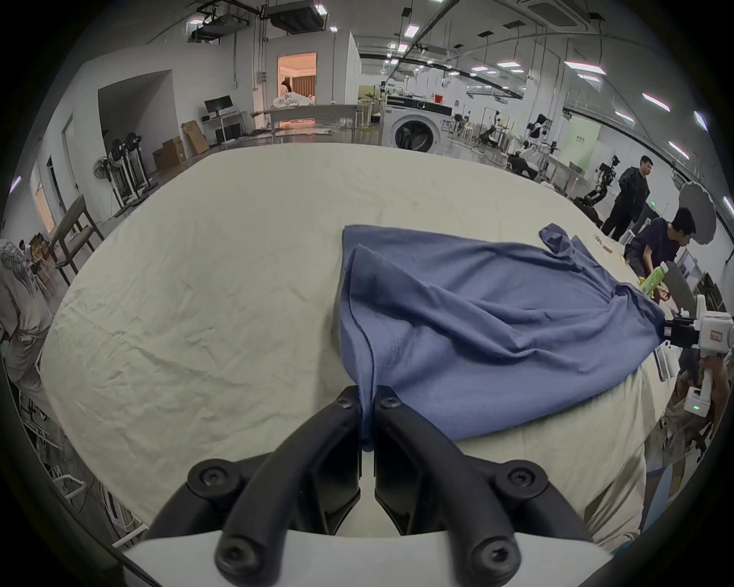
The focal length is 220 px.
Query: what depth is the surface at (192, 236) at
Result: Around 30.9cm.
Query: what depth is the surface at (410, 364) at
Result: Around 14.1cm.
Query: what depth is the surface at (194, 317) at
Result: Around 21.0cm.
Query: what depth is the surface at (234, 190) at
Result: Around 43.3cm.
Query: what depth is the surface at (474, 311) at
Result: Around 16.9cm.
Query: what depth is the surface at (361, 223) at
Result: Around 35.1cm.
